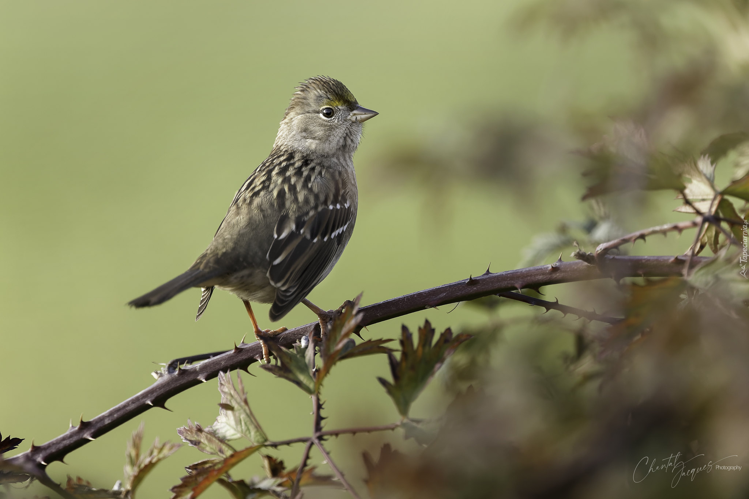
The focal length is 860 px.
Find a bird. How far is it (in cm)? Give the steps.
Position in the image: (285, 211)
Endpoints: (198, 319), (353, 94)
Size in pixels = sqrt((353 - 198)^2 + (319 - 94)^2) = 273 px
Physical size: about 13.8 cm
Depth = focal length * physical size / size in pixels = 860 * 13.8 / 273 = 43.5 cm
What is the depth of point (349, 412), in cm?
22.0
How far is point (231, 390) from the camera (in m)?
0.25
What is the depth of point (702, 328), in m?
0.18
